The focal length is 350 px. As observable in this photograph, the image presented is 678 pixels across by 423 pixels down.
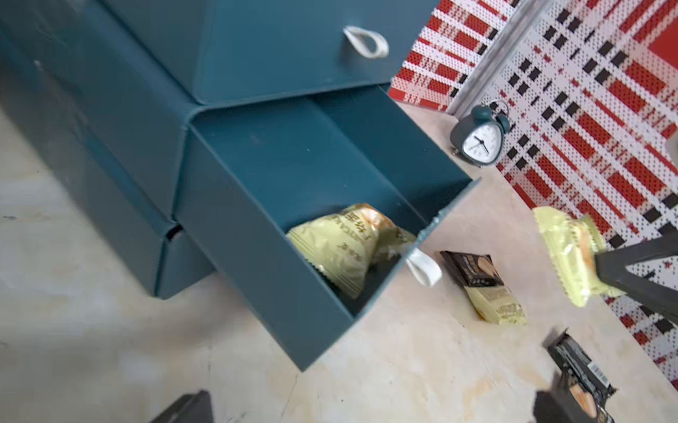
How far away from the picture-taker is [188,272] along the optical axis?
24.5 centimetres

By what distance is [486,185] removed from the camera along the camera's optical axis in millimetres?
626

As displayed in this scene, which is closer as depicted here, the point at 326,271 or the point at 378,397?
the point at 326,271

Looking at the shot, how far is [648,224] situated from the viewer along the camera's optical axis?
1.796 feet

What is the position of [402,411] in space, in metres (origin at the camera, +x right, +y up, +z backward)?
(0.052, -0.150, -0.273)

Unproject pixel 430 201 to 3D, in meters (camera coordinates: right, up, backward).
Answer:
(0.082, 0.008, -0.301)

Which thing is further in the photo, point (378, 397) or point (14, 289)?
point (378, 397)

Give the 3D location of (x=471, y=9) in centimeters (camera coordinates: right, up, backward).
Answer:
(26.2, 37.1, -66.3)

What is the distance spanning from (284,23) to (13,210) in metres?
0.23

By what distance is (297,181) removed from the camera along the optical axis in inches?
10.48

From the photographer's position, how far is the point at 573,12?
0.64 m

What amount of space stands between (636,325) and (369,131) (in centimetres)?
61.2

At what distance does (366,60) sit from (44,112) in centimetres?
20.9

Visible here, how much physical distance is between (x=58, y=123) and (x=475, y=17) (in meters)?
0.71

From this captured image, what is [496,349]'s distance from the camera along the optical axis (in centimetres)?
36.3

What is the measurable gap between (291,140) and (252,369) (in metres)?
0.17

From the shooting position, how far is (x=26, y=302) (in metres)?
0.22

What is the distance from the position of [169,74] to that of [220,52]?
1.28 inches

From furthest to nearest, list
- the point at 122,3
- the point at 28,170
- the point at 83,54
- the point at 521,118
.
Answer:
the point at 521,118
the point at 28,170
the point at 83,54
the point at 122,3

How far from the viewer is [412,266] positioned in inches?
8.65

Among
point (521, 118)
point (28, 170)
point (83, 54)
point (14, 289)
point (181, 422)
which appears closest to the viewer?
point (181, 422)

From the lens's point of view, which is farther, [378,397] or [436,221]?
[378,397]

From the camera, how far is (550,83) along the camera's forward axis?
0.67 m
